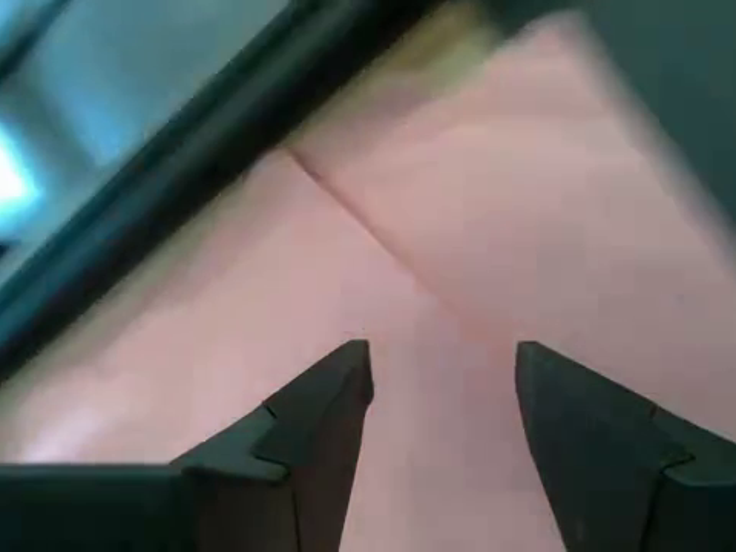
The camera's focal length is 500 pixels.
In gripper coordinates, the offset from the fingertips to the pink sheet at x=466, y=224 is 0.9cm right, 2.5cm up and 2.9cm forward.
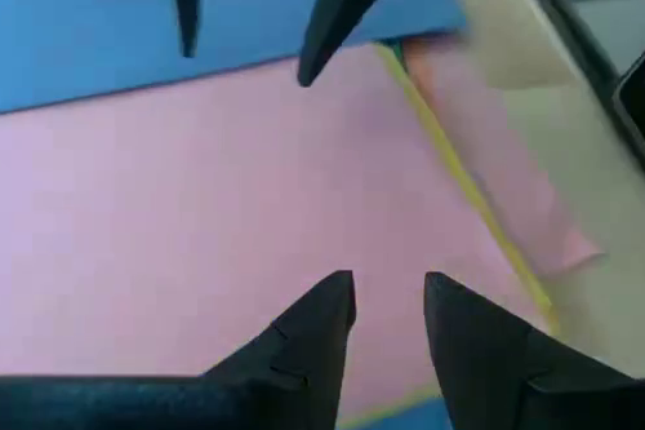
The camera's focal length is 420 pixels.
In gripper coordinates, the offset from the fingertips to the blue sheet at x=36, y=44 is 17.6cm left, 6.8cm up and 14.3cm forward.
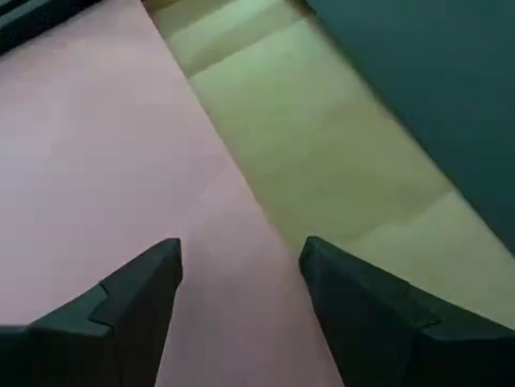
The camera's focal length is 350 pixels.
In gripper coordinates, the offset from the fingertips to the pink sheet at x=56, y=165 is 7.4cm left, 1.8cm up and 4.5cm forward.
